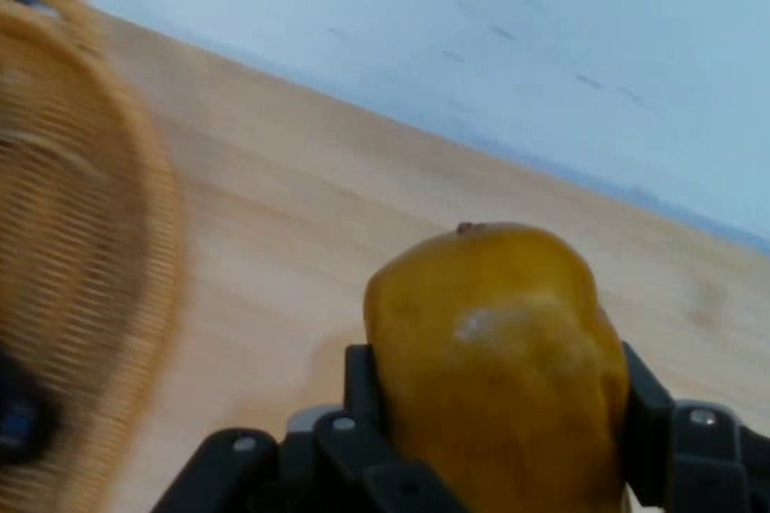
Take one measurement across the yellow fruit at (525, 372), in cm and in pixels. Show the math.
Actual size: about 4.6 cm
Opposite edges: (379, 378), (625, 368)
Size in the image = sqrt((625 - 379)^2 + (378 - 368)^2) = 246 px
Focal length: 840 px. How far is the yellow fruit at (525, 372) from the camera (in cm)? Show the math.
Distance from the camera = focal length * actual size / size in the image = 840 * 4.6 / 246 = 15.7 cm
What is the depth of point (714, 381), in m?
0.396
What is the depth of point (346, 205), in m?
0.446
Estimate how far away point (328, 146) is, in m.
0.458
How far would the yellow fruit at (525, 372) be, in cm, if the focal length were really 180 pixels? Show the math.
Distance from the camera = focal length * actual size / size in the image = 180 * 4.6 / 246 = 3.4 cm
